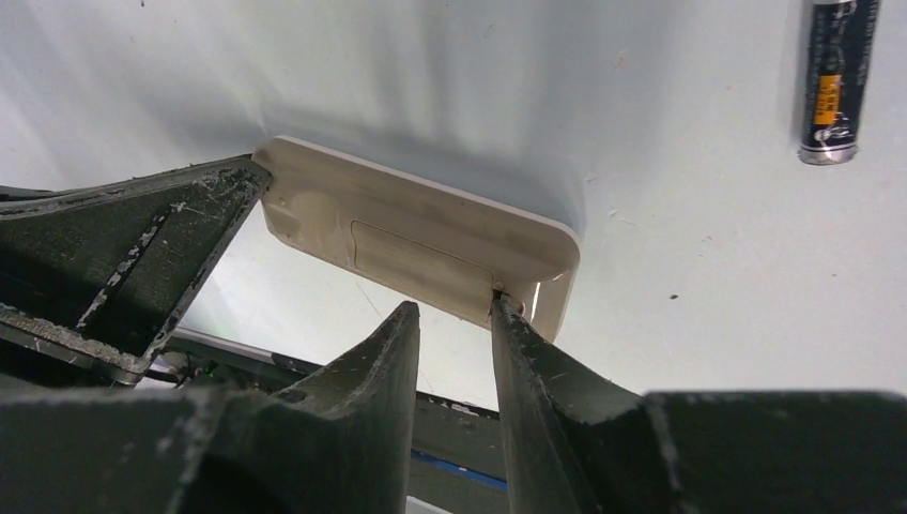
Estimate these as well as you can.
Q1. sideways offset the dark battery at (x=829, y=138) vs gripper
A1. Right: 82 millimetres

